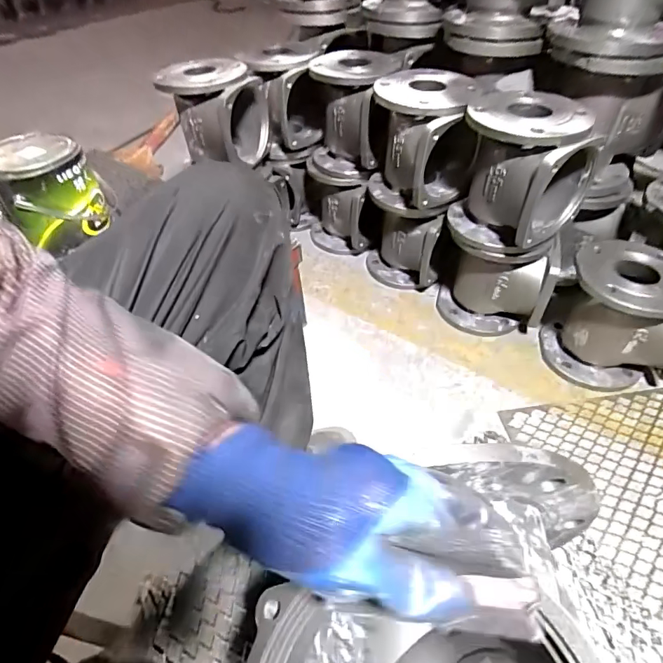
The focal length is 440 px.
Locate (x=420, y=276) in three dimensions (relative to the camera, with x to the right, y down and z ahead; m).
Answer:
(0.192, -0.119, 0.948)

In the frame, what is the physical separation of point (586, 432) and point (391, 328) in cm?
38.8

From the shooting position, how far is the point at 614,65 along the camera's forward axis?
0.65 m

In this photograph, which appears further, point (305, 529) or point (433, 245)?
point (433, 245)

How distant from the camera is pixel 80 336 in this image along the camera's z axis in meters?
0.25

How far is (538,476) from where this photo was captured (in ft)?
1.16

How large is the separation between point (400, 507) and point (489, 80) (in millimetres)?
822

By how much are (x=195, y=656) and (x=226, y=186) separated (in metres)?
0.54

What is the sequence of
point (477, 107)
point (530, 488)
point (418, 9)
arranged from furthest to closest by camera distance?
1. point (418, 9)
2. point (477, 107)
3. point (530, 488)

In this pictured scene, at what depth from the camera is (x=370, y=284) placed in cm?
98.6

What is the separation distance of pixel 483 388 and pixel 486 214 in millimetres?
304

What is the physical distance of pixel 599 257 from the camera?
28.65 inches

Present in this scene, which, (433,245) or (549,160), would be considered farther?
(433,245)

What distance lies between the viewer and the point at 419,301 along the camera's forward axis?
3.148 feet

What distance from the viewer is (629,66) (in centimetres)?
63.6

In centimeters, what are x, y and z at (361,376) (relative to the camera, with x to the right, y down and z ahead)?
(5.9, 8.6, 84.2)

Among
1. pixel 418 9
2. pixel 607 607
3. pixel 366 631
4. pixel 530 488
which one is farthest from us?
pixel 418 9

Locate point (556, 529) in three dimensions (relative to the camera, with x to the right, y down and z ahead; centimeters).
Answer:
(22.9, 20.2, 44.5)

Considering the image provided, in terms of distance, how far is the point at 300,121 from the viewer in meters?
1.04

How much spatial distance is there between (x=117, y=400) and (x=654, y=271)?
2.509 feet

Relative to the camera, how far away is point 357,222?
1.02 metres

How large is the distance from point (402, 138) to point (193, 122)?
41.1 cm

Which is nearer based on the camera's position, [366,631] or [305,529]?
[305,529]
